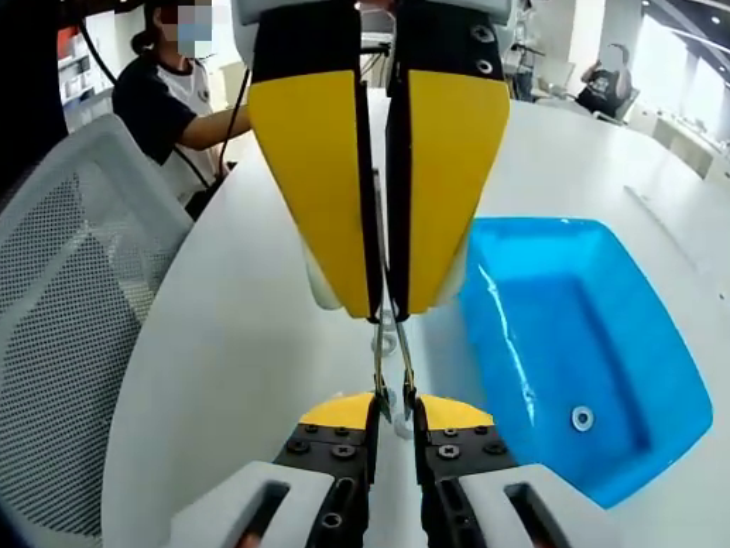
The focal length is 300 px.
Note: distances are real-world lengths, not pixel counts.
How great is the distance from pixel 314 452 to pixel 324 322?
0.117 meters

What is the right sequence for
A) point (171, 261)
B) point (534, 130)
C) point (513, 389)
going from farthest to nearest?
point (534, 130) > point (171, 261) > point (513, 389)

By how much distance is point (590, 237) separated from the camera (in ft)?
0.556

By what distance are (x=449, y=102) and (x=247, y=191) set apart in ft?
0.993

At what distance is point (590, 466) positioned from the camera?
0.101 meters

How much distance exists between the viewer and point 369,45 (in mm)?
647

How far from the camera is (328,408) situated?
0.094 m

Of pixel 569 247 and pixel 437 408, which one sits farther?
pixel 569 247

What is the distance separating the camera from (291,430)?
0.453 feet

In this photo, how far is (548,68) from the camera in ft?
7.893

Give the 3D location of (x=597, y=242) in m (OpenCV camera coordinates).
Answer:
(0.167, -0.022, 0.167)

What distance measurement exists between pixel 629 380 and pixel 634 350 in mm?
20

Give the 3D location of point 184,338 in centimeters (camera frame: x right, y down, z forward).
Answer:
(-12.6, 4.5, 17.7)

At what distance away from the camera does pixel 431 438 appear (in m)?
0.075

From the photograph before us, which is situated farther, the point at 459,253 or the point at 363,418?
the point at 363,418

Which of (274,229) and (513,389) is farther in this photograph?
(274,229)

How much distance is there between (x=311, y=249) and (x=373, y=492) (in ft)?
0.411

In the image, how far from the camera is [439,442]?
2.89 inches

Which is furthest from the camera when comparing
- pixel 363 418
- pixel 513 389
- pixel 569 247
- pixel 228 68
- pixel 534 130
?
pixel 228 68

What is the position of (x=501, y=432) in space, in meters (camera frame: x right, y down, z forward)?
(0.063, 0.077, 0.118)

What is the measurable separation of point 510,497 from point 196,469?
15.3 cm

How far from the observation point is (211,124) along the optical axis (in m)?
0.496

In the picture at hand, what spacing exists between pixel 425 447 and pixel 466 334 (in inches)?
4.35
